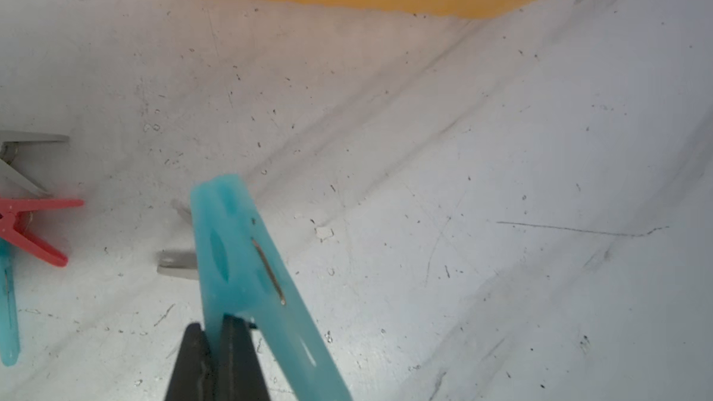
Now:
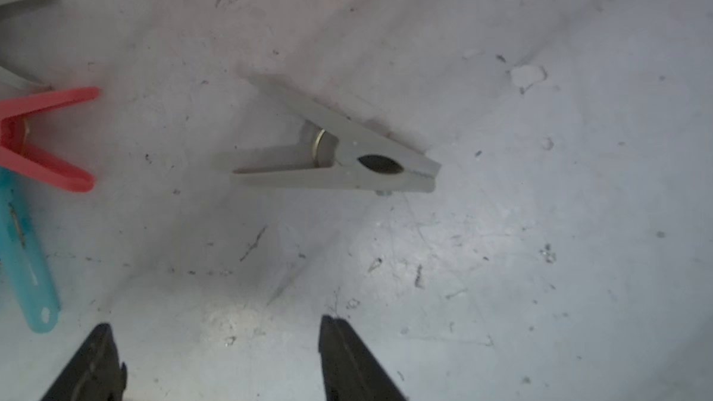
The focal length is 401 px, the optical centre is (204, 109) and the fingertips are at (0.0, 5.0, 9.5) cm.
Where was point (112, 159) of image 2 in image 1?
[81, 247]
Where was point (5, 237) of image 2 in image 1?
out of view
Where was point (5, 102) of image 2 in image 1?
[22, 200]
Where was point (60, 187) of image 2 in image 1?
[45, 261]
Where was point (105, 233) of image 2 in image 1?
[66, 297]
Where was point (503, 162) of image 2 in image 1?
[309, 279]
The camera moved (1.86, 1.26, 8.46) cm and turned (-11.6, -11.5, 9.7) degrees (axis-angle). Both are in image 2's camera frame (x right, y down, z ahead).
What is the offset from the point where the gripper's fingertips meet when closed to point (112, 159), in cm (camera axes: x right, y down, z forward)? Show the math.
Match in image 1: (81, 247)
Lens distortion: small
With the camera's turn undone = (81, 247) rotated by (11.6, 11.5, -9.7) degrees = (185, 169)
Parallax in x = 185 - 112 = 73 px
Pixels from centre = 185 - 204 = -19 px
Depth = (focal length * move right - pixels from centre * move ahead) / parallax = (401 * 1.86 - (-19) * 8.46) / 73 = (745.86 - (-160.74)) / 73 = 906.6 / 73 = 12.4 cm
Right of the camera = (x - centre x) * depth / focal length = (112 - 204) * 12.4 / 401 = -2.8 cm
Down from the camera = (y - centre y) * depth / focal length = (159 - 109) * 12.4 / 401 = 1.5 cm
Offset = (right, down, depth) - fingertips = (-2.8, 1.5, 12.4) - (0.0, 5.0, 9.5) = (-2.8, -3.5, 2.9) cm
Between the fingers? no
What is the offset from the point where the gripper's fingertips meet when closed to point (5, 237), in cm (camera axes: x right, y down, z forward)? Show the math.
Match in image 1: out of view, so can't triangulate
Estimated depth: about 12.3 cm
Right of the camera: about -6.2 cm
Down from the camera: about 3.7 cm
Offset = (right, down, depth) - fingertips = (-6.2, 3.7, 12.3) - (0.0, 5.0, 9.5) = (-6.2, -1.3, 2.8) cm
Between the fingers? no
